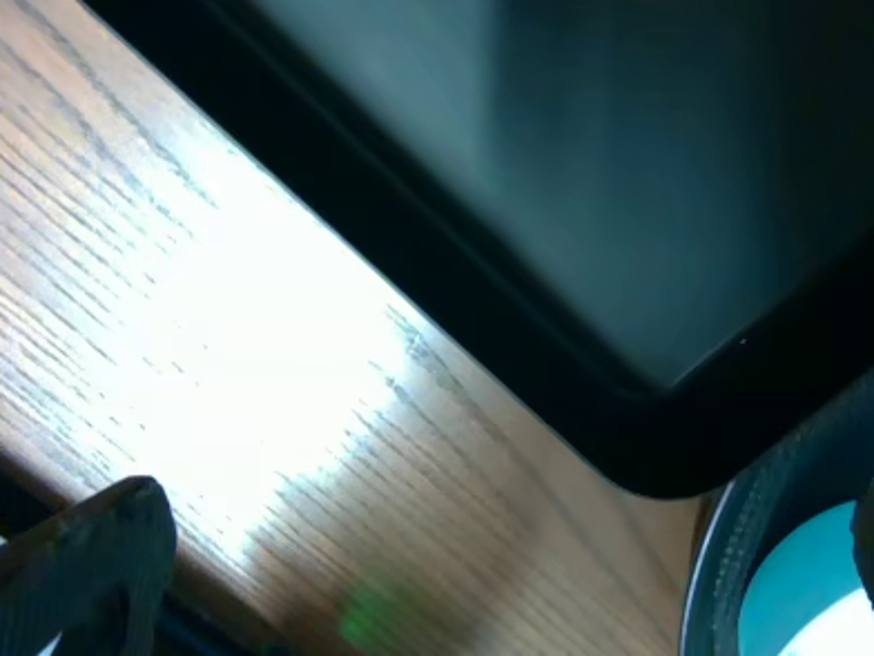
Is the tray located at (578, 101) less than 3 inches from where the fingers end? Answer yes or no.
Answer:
No.
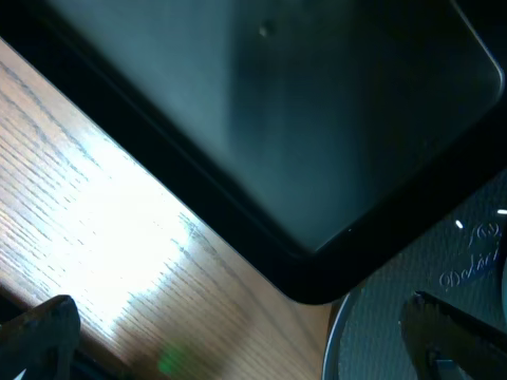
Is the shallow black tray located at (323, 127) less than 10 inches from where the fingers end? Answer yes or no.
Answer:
Yes.
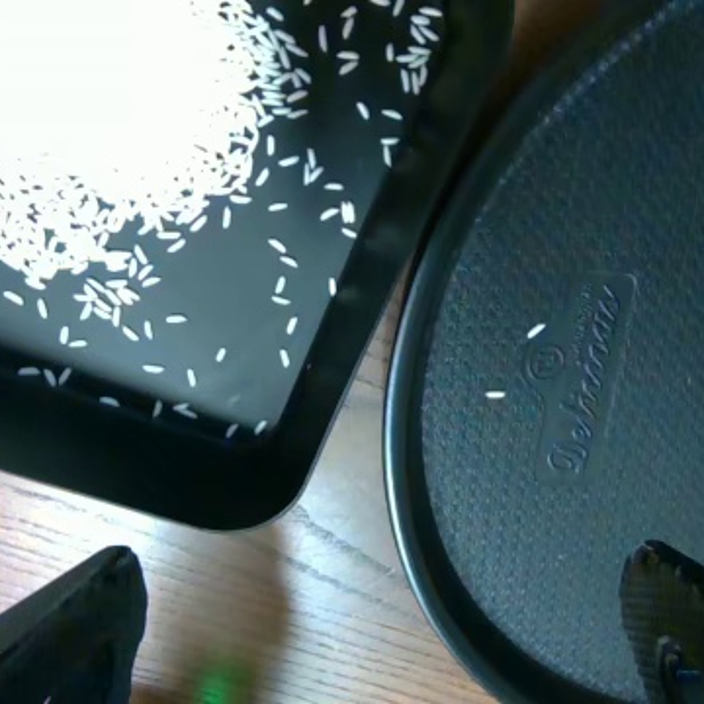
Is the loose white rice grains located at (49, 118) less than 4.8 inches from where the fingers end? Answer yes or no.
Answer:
No.
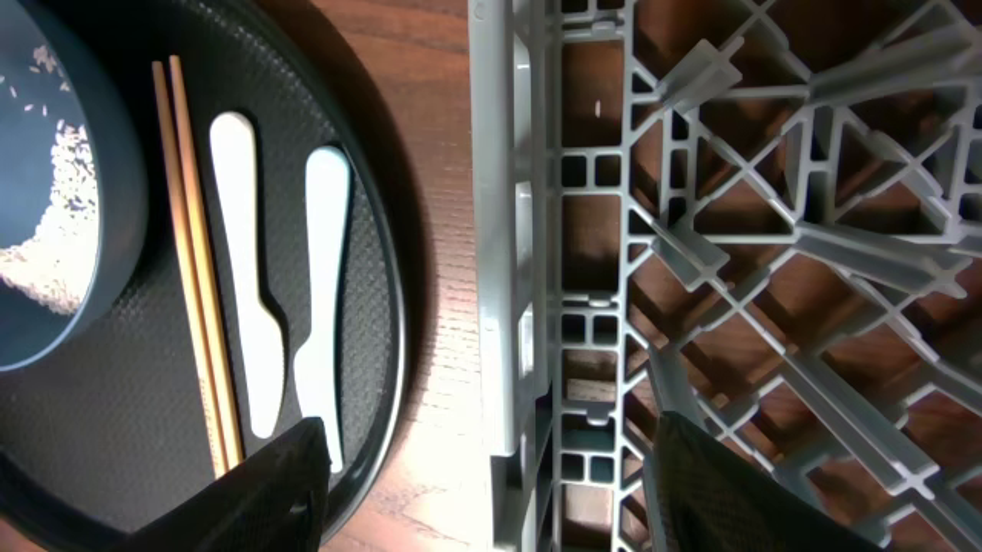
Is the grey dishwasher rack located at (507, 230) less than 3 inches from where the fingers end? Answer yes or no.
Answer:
Yes.
